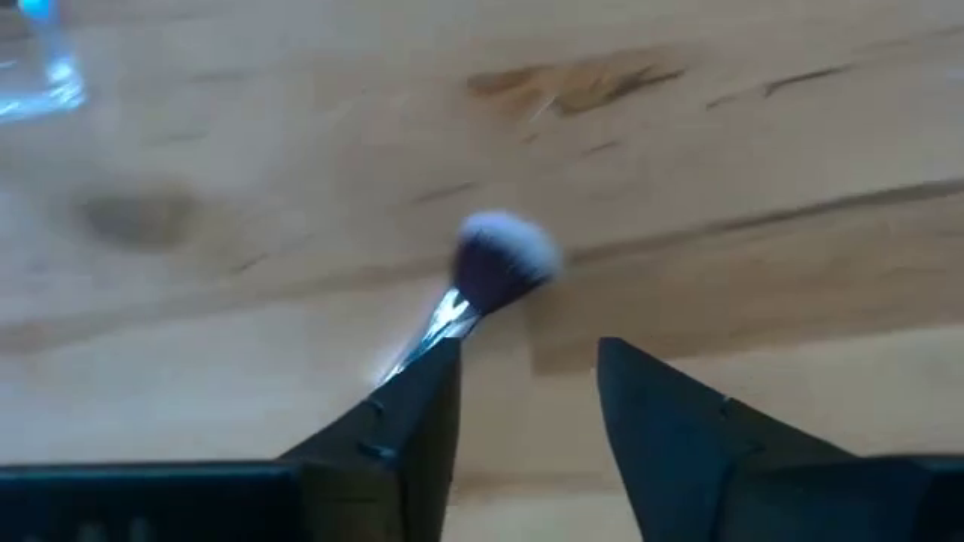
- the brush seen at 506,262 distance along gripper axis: 2 centimetres
